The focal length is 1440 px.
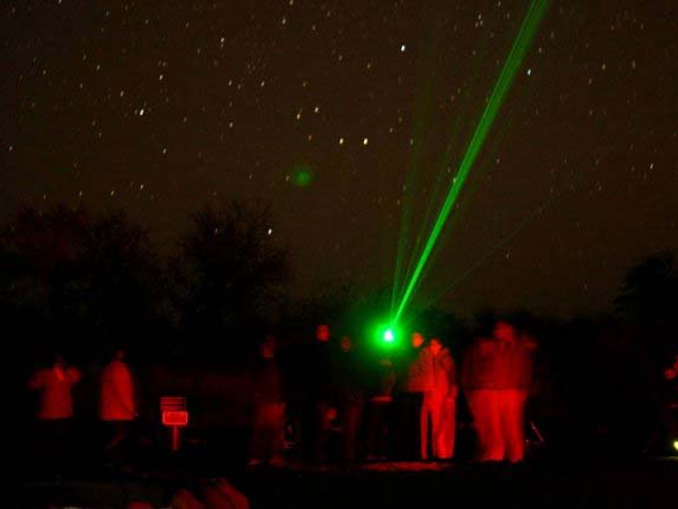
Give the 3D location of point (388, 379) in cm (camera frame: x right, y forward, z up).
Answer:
(64, 1873, -162)

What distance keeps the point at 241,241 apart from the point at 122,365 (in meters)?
24.6

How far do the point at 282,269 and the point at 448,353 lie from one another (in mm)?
25989

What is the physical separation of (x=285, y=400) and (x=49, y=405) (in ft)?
10.6

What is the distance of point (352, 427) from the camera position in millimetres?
18390

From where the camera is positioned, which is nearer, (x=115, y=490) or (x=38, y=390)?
(x=115, y=490)

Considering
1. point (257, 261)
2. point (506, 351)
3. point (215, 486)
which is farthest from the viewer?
point (257, 261)

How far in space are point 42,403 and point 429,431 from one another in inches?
220

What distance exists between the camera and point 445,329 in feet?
129

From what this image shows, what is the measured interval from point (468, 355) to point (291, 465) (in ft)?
8.46

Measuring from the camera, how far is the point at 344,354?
18000 millimetres

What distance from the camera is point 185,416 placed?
18595 mm

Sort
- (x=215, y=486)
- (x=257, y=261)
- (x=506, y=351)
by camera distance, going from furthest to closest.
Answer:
1. (x=257, y=261)
2. (x=506, y=351)
3. (x=215, y=486)

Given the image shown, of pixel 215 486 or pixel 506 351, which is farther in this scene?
pixel 506 351

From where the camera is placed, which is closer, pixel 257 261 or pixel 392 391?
pixel 392 391

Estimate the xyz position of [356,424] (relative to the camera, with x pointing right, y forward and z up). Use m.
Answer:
(0.22, 18.45, -2.18)

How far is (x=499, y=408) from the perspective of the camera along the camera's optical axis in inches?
688

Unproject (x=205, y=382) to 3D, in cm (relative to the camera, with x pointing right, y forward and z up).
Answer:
(-219, 2364, -211)

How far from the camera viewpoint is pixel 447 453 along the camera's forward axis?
1887 centimetres

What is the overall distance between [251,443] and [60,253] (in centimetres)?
2505

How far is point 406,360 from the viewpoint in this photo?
1964 centimetres

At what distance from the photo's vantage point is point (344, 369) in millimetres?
17937

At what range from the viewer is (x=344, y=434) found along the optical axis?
18.4m
